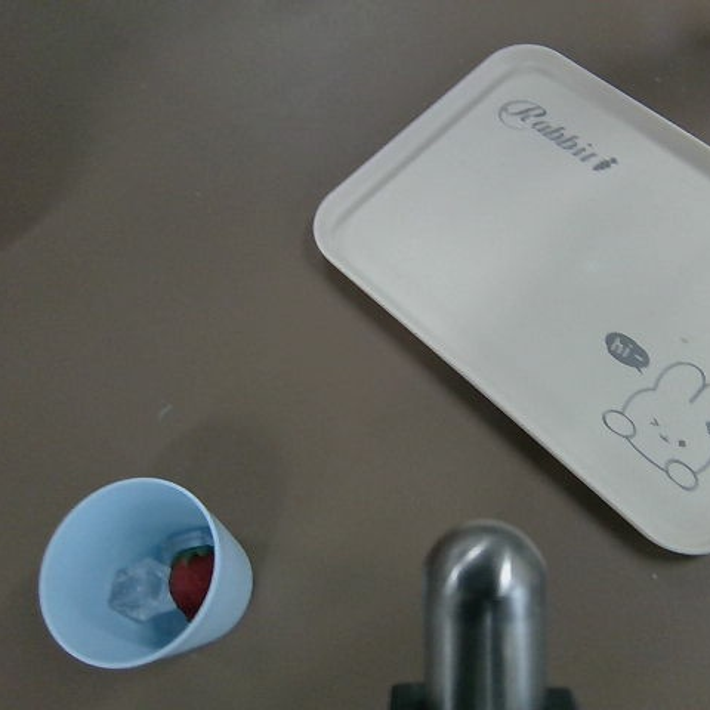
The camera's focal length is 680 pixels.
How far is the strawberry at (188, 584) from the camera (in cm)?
30.4
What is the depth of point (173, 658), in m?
0.348
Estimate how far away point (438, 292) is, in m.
0.422
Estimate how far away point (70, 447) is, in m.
0.399
